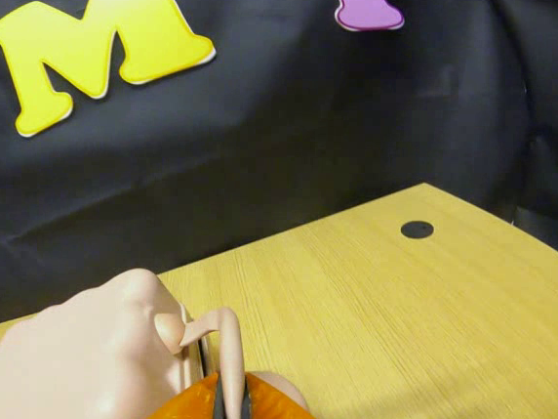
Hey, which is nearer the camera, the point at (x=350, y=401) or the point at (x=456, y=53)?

point at (x=350, y=401)

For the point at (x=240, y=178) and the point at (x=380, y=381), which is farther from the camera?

point at (x=240, y=178)

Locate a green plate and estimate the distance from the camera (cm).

no green plate in this image

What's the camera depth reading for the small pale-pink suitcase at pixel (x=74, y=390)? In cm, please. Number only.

10.4

